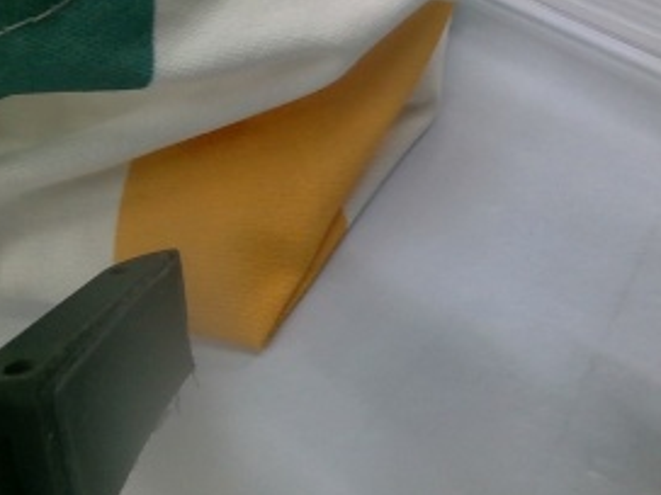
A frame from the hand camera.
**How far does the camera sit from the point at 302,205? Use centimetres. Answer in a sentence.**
Measured from the camera, the point at 302,205 is 13.3 centimetres away.

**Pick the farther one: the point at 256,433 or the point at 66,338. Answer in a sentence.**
Of the point at 256,433 and the point at 66,338, the more remote from the camera is the point at 256,433.

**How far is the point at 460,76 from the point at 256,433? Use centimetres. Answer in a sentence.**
Taking depth into account, the point at 460,76 and the point at 256,433 are 12.4 centimetres apart.

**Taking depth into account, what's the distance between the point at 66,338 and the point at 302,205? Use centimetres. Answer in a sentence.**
A straight line from the point at 66,338 to the point at 302,205 would be 7.3 centimetres long.

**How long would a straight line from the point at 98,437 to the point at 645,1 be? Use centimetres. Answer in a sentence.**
The direct distance between the point at 98,437 and the point at 645,1 works out to 20.4 centimetres.

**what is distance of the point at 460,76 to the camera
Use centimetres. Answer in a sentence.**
The image puts the point at 460,76 at a depth of 16.9 centimetres.

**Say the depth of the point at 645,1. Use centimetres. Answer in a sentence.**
The point at 645,1 lies at roughly 17.1 centimetres from the camera.

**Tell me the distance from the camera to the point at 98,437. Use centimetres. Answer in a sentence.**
The point at 98,437 lies at roughly 6.9 centimetres from the camera.

